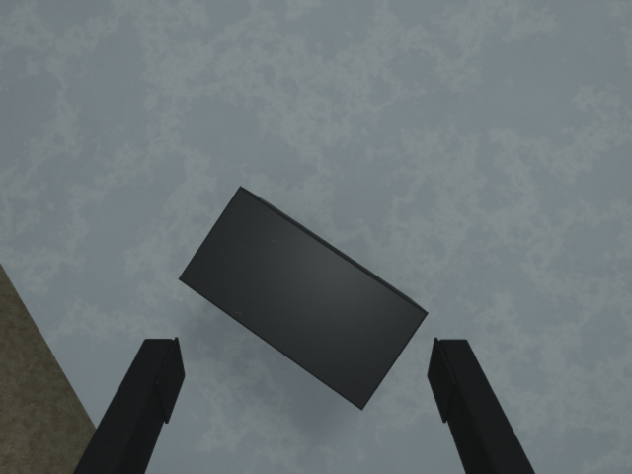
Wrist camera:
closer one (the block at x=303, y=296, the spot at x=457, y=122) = block at x=303, y=296
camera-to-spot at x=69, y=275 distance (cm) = 26.7
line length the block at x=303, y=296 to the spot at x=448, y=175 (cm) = 12.5
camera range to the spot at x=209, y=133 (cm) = 26.1
